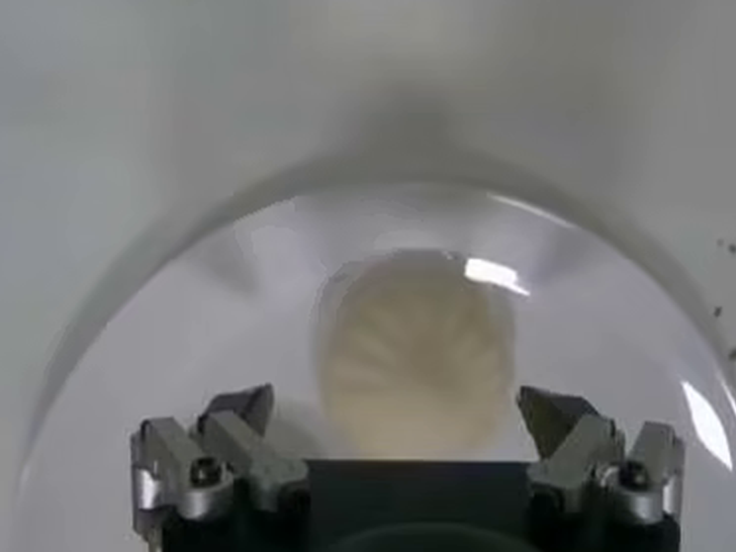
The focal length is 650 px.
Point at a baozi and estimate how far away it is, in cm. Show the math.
Location: (416, 353)
Endpoints: (313, 354), (513, 354)
Span in the image = 513 - 313 = 200 px
Real span ≈ 8.9 cm
Distance from the camera = focal length · real span / span in the image = 650 · 8.9 / 200 = 28.9 cm
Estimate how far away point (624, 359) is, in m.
0.292
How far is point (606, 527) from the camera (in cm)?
14.3
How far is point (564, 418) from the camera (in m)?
0.186
